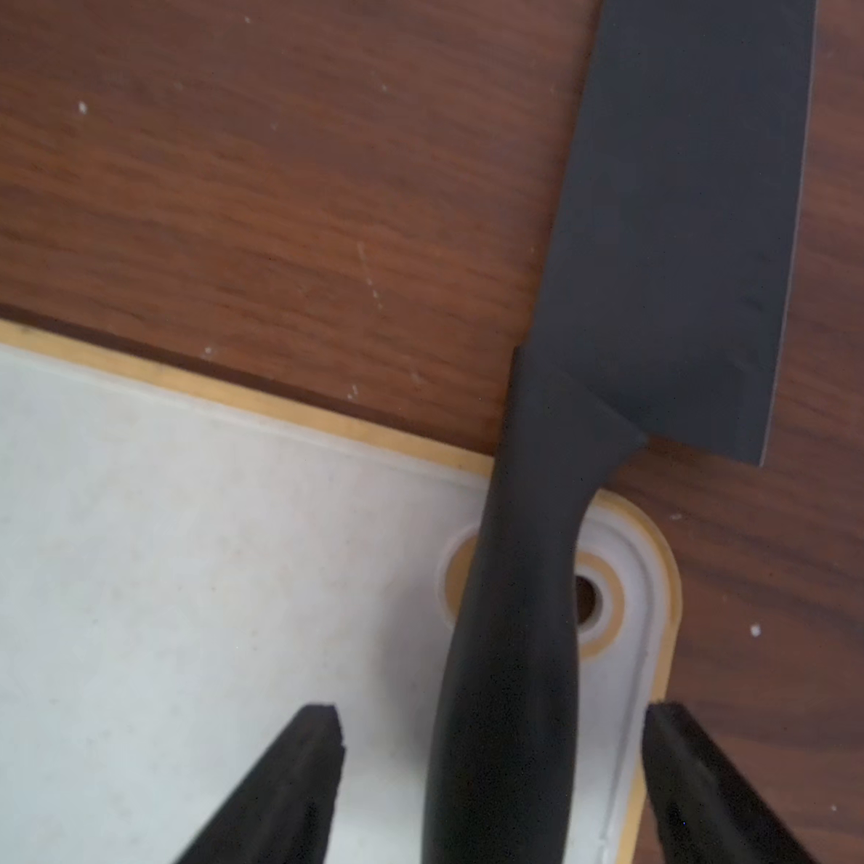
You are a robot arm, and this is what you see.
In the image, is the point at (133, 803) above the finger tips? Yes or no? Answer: No.
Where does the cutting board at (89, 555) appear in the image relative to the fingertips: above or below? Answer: The cutting board at (89, 555) appears above the fingertips in the image.
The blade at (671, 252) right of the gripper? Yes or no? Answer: Yes.
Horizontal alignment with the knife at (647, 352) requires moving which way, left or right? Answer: Looks like right.
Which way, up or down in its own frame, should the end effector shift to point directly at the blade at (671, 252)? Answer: In the tool frame, the vertical direction toward the blade at (671, 252) is up.
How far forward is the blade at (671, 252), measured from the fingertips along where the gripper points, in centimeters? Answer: Roughly 7.9 centimeters ahead of the tips.
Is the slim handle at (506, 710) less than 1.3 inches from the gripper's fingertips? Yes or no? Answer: Yes.
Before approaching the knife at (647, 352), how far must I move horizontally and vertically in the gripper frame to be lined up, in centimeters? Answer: In the tool frame, pointing the fingers straight at the knife at (647, 352) calls for a shift of 4.7 centimeters to the right and 4.8 centimeters up.
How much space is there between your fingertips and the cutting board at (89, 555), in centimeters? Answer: The fingertips are 9.2 centimeters from the cutting board at (89, 555).
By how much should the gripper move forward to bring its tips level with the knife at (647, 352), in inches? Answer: Approximately 2.6 inches.
